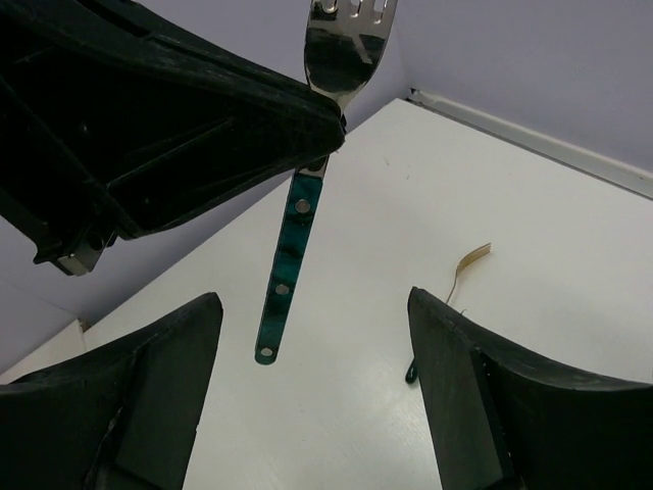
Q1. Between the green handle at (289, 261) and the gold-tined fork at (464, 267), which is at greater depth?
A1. gold-tined fork

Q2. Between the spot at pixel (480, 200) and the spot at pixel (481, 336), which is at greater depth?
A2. spot at pixel (480, 200)

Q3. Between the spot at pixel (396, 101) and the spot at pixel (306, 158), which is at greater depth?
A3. spot at pixel (396, 101)

